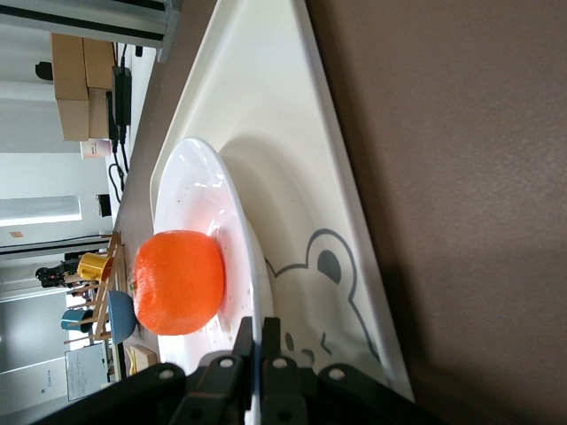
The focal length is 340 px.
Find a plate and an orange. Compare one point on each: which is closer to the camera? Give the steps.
Plate: pixel (198, 198), depth ≈ 25.1 cm
Orange: pixel (178, 265), depth ≈ 22.1 cm
Compare the depths: 22.1 < 25.1
Closer to the camera: orange
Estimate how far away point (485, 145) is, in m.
0.094
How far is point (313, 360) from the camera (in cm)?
17.1
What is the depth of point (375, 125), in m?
0.128
